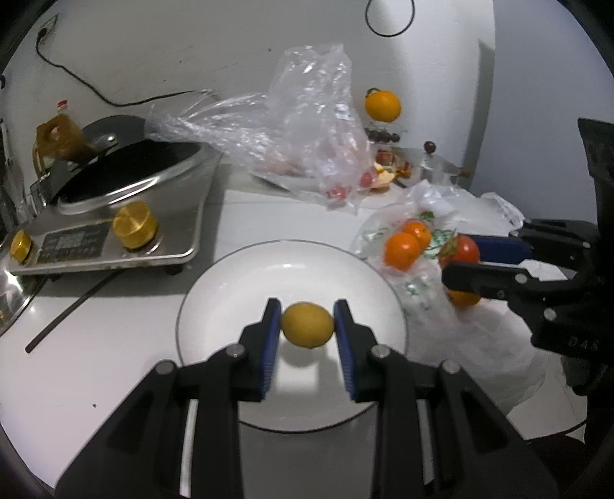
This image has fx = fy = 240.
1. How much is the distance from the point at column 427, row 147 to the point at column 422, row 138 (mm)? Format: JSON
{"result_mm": 364}
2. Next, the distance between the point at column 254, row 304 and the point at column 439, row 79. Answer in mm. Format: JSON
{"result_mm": 904}
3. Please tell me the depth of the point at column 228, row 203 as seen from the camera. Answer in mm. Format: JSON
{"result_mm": 365}
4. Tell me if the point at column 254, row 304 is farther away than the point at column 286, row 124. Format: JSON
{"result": false}
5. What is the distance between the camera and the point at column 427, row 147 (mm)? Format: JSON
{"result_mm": 426}
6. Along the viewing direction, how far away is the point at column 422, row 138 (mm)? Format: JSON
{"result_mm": 705}
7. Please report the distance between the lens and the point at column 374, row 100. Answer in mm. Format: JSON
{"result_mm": 486}
